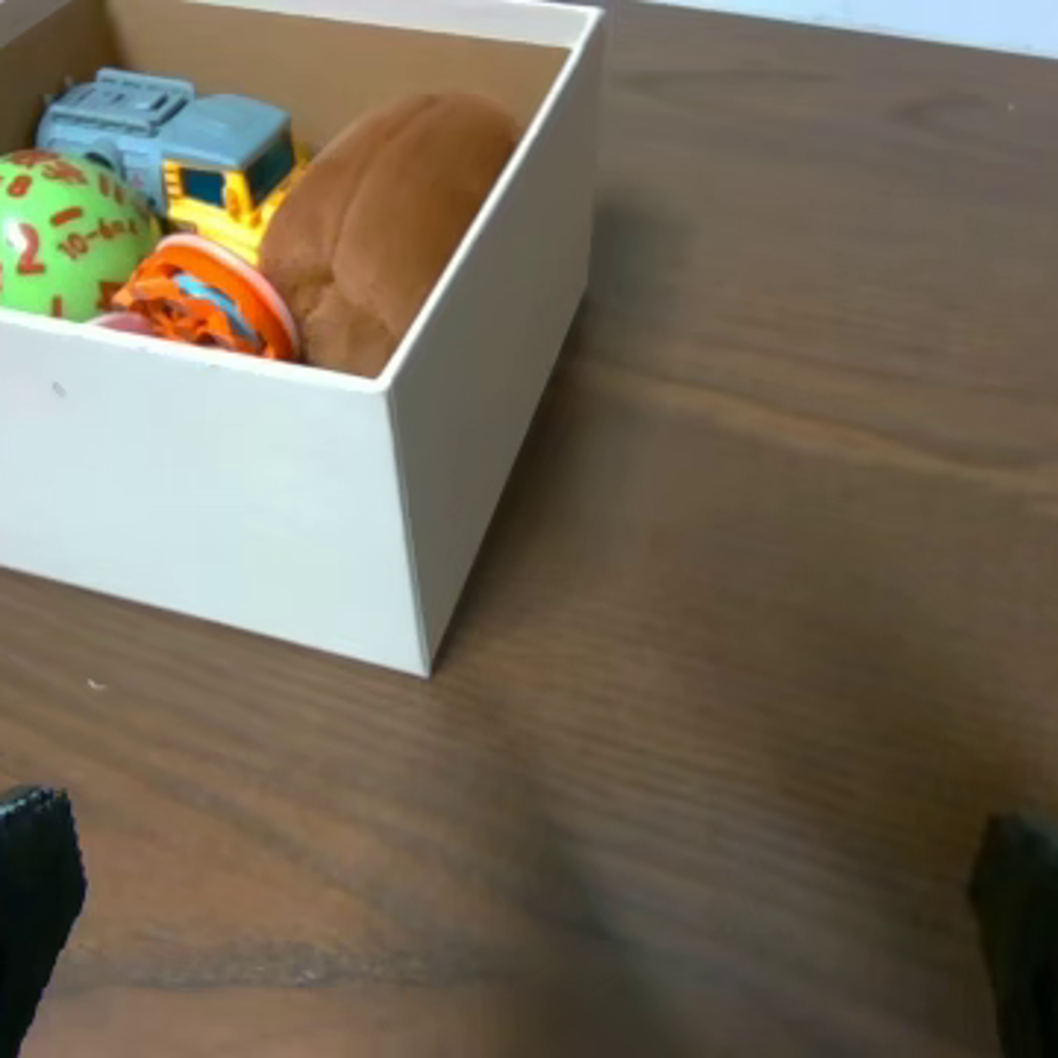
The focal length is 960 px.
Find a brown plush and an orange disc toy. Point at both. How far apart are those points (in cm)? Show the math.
Brown plush: at (386, 201), depth ≈ 26.0 cm
Orange disc toy: at (195, 292), depth ≈ 26.2 cm
Offset in the image plane ≈ 5.8 cm
Depth offset = 26.2 - 26.0 = 0.2 cm
Straight-line distance = √(offset in the image plane² + depth offset²) = √(5.8² + 0.2²) = 5.8 cm
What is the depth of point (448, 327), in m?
0.203
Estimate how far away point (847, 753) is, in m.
0.242
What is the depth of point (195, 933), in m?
0.213
